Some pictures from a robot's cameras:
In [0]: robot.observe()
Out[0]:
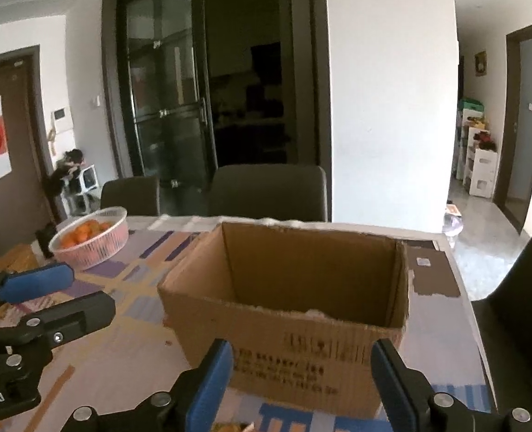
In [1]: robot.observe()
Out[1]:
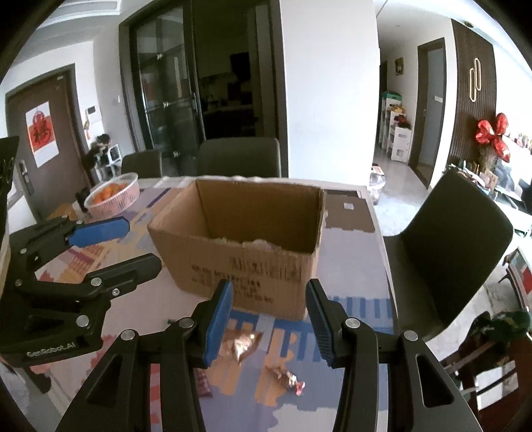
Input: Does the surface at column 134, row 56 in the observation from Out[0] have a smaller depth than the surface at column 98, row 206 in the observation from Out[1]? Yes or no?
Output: no
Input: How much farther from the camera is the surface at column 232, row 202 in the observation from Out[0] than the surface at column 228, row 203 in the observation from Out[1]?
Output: 0.530 m
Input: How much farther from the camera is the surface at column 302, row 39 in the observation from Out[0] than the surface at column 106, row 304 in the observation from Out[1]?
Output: 1.244 m
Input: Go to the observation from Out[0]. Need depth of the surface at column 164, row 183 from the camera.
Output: around 2.021 m
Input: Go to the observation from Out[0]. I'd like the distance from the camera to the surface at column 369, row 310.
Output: around 0.345 m
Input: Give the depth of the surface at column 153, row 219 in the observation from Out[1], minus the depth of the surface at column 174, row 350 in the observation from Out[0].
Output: -0.104 m
